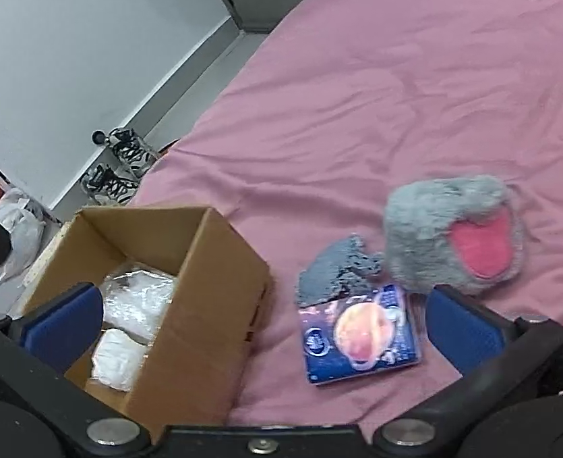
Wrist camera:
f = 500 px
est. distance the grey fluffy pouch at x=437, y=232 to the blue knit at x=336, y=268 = 9 centimetres
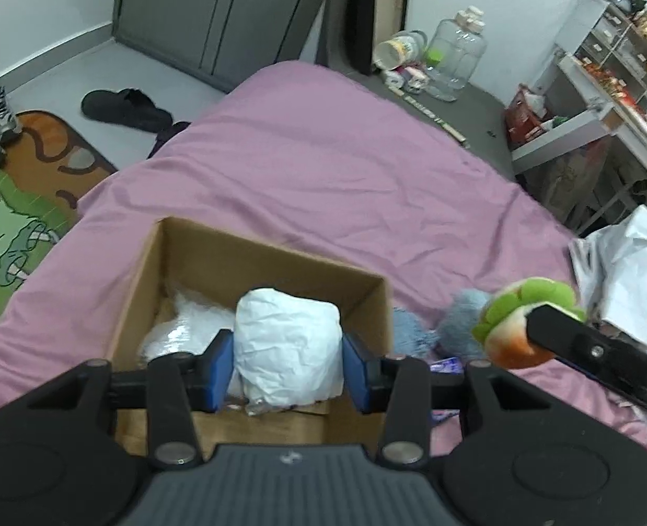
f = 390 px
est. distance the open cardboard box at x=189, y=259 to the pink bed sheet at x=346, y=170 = 25 centimetres
